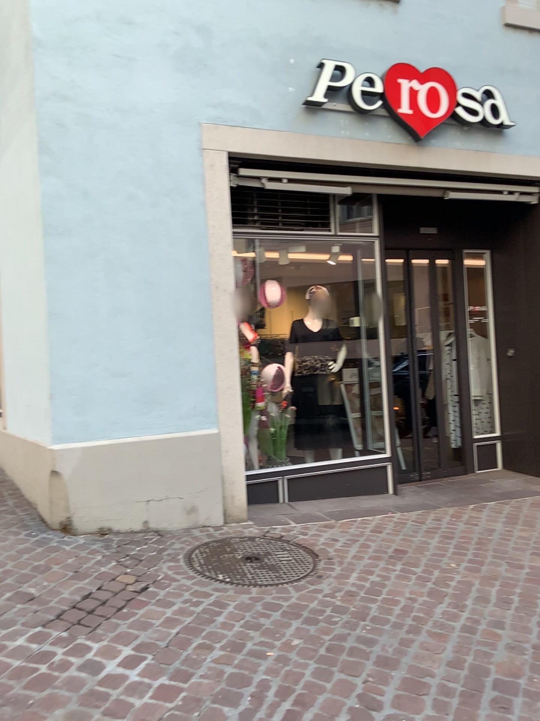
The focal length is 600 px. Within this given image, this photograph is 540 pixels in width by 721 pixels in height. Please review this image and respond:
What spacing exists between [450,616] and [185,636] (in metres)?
1.17

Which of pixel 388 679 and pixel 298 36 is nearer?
pixel 388 679

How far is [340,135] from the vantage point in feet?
14.3

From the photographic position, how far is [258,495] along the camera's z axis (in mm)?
4531

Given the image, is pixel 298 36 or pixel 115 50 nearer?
pixel 115 50

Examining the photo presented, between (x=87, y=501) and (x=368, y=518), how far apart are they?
1.86m

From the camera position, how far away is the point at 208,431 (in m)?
3.94

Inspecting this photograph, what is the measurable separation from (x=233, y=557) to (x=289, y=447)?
1.67 metres

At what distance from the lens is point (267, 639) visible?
245cm

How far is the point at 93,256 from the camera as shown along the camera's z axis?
12.1 feet

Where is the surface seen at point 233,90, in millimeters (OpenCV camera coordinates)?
(-255, -1813, 4055)

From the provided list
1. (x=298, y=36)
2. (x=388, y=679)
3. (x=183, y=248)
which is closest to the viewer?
(x=388, y=679)

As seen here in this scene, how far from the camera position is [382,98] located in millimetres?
4406

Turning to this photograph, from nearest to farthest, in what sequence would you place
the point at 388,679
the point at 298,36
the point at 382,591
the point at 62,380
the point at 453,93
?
the point at 388,679 < the point at 382,591 < the point at 62,380 < the point at 298,36 < the point at 453,93

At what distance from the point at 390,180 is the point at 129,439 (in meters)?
2.75

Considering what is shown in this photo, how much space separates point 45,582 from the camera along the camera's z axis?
287 cm

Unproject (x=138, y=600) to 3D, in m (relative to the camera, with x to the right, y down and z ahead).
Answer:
(-0.61, 1.11, 2.75)

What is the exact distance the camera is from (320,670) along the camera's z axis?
224 cm

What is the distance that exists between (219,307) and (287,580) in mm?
1785

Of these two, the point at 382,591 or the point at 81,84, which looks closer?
the point at 382,591

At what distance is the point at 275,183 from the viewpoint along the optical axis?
4.39m

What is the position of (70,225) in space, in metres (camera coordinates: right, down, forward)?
(-1.22, -0.81, 3.64)

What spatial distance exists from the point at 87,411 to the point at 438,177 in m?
3.15
